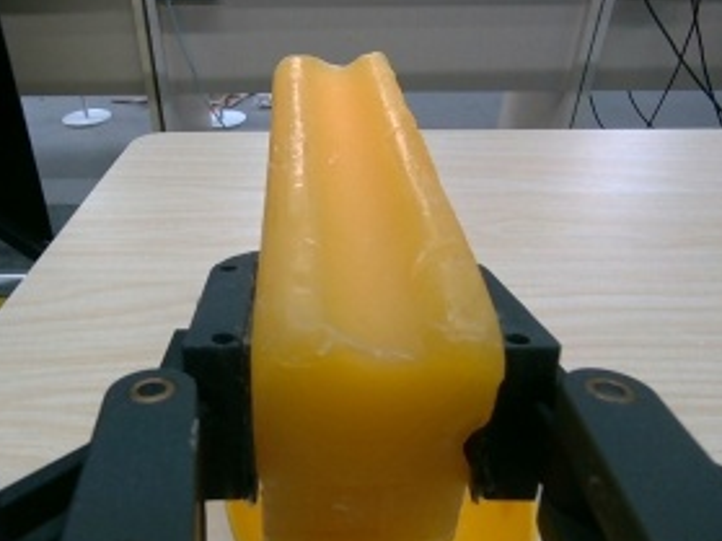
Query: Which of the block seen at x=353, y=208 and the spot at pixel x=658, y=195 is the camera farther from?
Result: spot at pixel x=658, y=195
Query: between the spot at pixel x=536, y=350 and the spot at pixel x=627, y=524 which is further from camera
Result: spot at pixel x=536, y=350
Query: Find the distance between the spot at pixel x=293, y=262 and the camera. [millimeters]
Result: 78
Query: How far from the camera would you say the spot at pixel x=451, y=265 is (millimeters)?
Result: 81
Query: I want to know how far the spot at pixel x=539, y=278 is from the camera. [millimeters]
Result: 329
